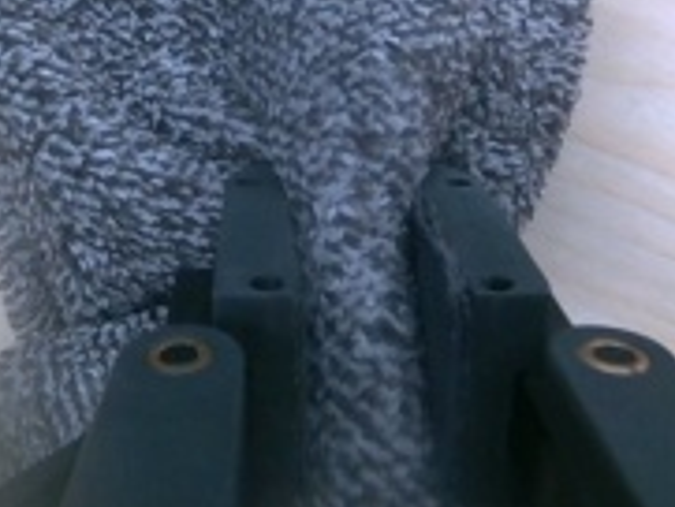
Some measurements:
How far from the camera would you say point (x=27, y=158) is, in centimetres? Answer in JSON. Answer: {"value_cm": 9.2}
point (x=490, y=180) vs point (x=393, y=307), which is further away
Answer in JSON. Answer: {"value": "point (x=490, y=180)"}
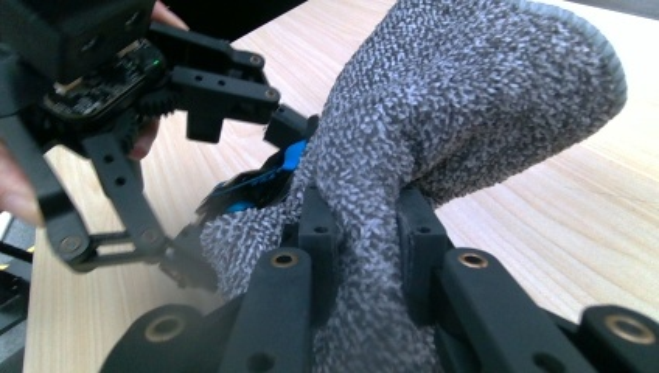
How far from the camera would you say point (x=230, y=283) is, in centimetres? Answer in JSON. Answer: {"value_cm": 9.7}
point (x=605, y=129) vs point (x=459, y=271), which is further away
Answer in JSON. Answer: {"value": "point (x=605, y=129)"}
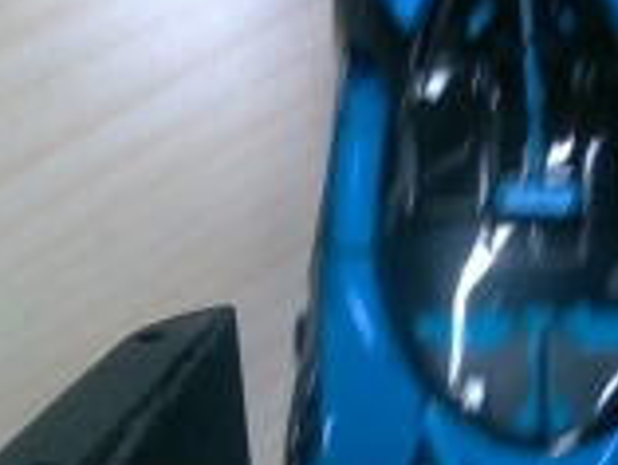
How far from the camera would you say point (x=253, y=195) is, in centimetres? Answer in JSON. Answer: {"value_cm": 16.6}
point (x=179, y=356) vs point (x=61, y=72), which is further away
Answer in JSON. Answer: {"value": "point (x=61, y=72)"}
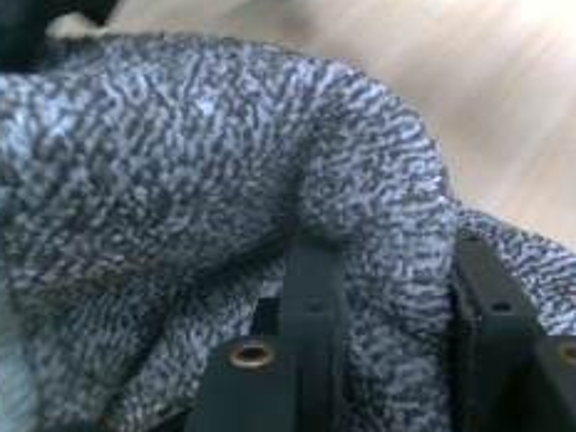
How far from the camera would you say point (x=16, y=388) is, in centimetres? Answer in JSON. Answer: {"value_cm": 8.7}
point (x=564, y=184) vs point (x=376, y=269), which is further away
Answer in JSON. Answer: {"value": "point (x=564, y=184)"}
